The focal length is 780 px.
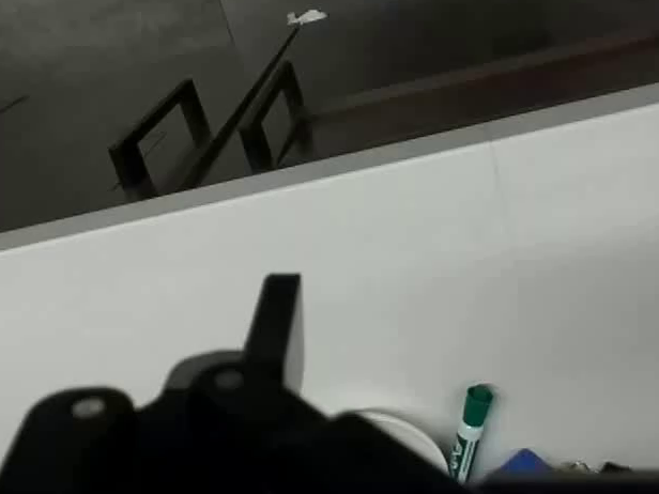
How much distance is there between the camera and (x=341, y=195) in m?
0.493

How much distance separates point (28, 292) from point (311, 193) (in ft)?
0.694

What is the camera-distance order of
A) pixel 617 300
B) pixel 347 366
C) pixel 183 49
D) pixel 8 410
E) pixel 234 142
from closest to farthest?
pixel 617 300, pixel 347 366, pixel 8 410, pixel 234 142, pixel 183 49

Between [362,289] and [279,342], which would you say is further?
[362,289]

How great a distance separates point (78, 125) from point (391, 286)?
1.567ft

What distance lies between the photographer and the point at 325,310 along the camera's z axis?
533 mm

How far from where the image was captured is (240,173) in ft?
2.007

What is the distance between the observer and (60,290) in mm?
546

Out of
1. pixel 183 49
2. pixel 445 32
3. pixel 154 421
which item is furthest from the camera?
pixel 183 49

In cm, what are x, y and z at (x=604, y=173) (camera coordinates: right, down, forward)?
(16.8, -4.5, 46.8)

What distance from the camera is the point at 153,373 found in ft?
1.875

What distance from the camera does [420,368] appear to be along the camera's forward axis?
54.6 centimetres

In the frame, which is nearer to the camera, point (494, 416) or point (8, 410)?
point (494, 416)

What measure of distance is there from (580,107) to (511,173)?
0.059 metres

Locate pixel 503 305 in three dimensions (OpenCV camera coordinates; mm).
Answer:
(115, 38, 516)

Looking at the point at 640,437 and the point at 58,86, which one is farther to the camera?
the point at 58,86

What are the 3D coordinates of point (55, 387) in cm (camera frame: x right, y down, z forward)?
(-19.7, 10.1, 58.5)

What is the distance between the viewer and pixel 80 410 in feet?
0.353

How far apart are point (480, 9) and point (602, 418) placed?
1.998ft

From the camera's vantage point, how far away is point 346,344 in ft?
1.784

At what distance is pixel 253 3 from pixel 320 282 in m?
0.877

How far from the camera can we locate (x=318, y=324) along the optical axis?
539mm

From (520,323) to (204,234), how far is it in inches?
8.52
